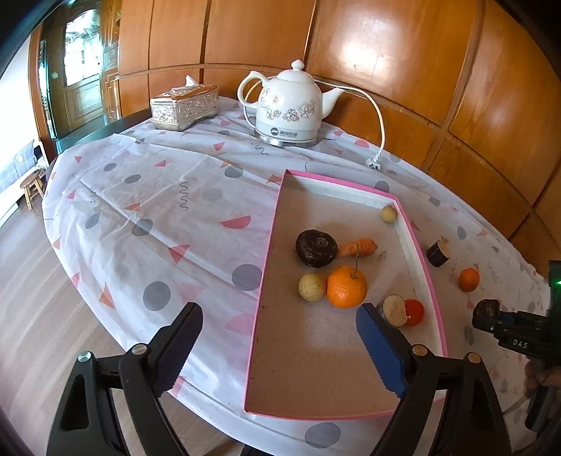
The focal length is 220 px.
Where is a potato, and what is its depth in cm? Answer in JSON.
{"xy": [311, 287], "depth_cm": 18.9}
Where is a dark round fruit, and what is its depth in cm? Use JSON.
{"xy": [315, 247], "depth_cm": 21.9}
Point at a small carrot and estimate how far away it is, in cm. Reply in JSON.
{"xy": [357, 247], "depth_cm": 23.8}
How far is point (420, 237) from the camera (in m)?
0.308
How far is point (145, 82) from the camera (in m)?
0.653
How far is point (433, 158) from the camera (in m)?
0.415
